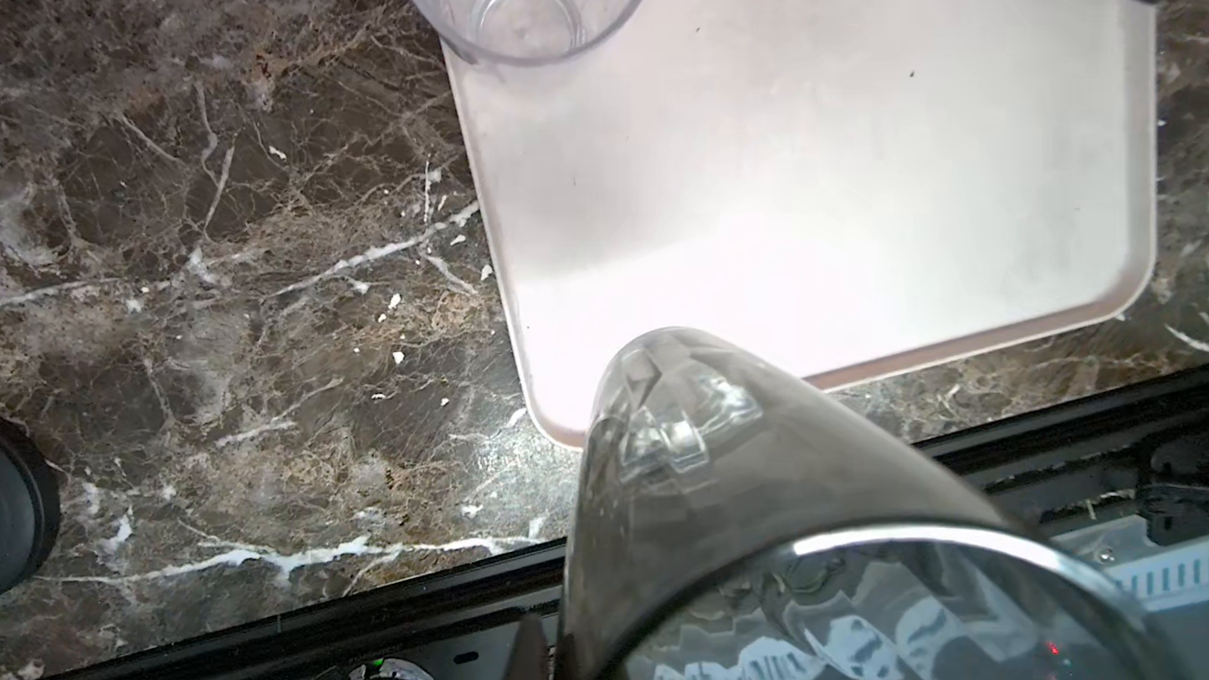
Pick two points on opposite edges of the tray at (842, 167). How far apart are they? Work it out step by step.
True size ≈ 39.5 cm
Edges: (479, 194), (1154, 36)
Size in pixels = √((1154 − 479)² + (194 − 36)²) = 693 px
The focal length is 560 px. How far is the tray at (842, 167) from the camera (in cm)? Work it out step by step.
Depth = focal length × true size / size in pixels = 560 × 39.5 / 693 = 31.9 cm
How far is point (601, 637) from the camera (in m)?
0.075
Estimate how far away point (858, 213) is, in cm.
32.7
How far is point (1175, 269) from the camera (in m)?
0.349
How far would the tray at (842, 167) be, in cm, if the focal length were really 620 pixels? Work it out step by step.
Depth = focal length × true size / size in pixels = 620 × 39.5 / 693 = 35.3 cm
